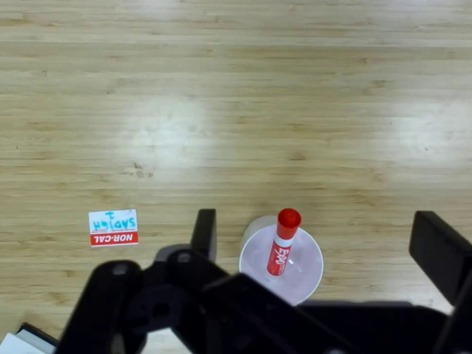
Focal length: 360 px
Question: Is the red marker farther from the camera than the red-and-white label at pixel (112, 222), or is it the other way around?
Answer: The red-and-white label.

Question: Would you mind estimating how wide the red-and-white label at pixel (112, 222) is in millimetres?
Answer: About 50 millimeters.

Question: how far between the red marker at pixel (289, 218) and the red-and-white label at pixel (112, 222)
(in millimetres)
Answer: About 213 millimeters.

